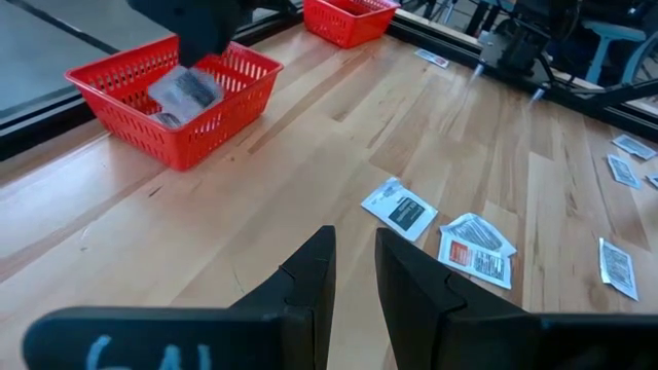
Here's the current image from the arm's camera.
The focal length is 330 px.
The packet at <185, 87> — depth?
12.6 inches
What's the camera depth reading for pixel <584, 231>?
13.6 inches
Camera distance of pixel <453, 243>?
11.6 inches
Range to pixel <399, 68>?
20.9 inches
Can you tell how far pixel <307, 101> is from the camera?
16.1 inches
